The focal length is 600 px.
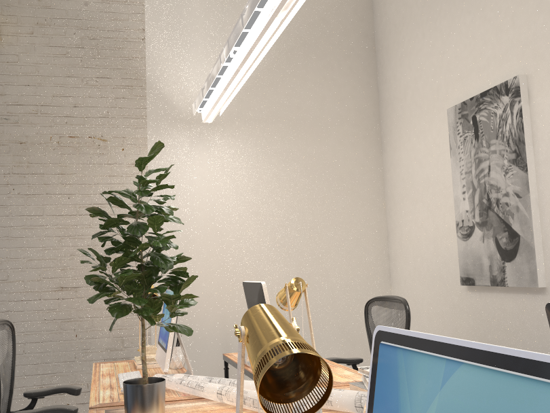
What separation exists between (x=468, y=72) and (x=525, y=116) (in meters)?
0.68

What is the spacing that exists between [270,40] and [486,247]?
1.88 m

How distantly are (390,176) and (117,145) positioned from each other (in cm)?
222

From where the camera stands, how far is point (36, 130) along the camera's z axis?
14.4 ft

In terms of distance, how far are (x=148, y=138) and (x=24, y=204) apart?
1.04m

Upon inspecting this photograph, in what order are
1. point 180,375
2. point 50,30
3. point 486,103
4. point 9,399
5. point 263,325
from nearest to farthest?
point 263,325, point 180,375, point 9,399, point 486,103, point 50,30

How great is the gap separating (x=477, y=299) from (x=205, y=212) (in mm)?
2064

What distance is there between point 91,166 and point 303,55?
1.98m

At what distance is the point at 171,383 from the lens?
278 cm

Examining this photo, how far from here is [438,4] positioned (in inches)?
169

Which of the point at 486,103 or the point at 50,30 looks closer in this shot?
the point at 486,103

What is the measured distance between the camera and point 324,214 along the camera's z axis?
496 cm

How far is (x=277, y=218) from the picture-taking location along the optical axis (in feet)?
15.9

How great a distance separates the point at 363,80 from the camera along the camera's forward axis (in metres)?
5.19

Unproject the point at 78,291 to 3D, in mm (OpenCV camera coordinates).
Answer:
(-1440, 623, 4351)

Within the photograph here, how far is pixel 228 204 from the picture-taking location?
4.74 metres

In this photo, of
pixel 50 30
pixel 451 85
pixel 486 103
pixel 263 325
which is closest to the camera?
pixel 263 325

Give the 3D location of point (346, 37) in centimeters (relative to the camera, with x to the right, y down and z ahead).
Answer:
(61, -146, 520)

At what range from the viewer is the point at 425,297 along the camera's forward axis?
4.52 meters

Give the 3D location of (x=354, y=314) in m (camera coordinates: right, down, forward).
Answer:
(0.64, 0.88, 4.93)

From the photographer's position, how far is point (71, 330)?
4308 mm

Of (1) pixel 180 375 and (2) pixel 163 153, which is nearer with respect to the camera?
(1) pixel 180 375
